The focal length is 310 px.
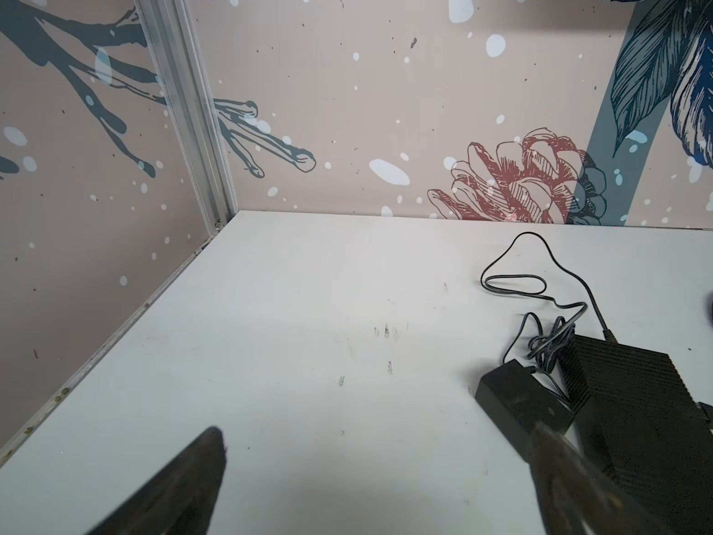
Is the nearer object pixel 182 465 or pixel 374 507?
pixel 182 465

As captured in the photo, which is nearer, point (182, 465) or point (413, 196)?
point (182, 465)

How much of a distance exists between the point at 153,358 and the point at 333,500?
18.6cm

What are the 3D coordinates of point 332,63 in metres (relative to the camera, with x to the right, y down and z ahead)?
(-0.030, -0.250, 0.404)

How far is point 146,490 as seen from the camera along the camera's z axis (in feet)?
0.236

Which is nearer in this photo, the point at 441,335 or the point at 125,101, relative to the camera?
the point at 441,335

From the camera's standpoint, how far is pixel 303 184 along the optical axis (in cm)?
49.2

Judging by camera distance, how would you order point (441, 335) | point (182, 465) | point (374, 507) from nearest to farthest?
point (182, 465), point (374, 507), point (441, 335)

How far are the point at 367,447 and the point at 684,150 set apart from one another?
1.827ft

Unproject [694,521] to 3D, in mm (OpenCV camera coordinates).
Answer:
(163, 114, 140)

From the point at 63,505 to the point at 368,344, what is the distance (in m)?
0.206

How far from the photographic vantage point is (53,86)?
28.6cm

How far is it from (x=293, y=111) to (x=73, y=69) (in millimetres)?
227

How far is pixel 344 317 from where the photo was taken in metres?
0.297

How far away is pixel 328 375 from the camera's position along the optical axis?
0.247 meters

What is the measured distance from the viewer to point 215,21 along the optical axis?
39.5cm

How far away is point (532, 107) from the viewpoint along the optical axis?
40.0 centimetres

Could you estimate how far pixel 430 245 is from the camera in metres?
0.391

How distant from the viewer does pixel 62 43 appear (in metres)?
0.291

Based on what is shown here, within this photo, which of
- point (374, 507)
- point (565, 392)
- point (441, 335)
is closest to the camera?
point (374, 507)

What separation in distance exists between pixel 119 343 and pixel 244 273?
12.3 centimetres

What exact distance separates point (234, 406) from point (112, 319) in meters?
0.219

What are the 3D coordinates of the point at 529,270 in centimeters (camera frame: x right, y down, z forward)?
(20.0, 0.3, 34.3)
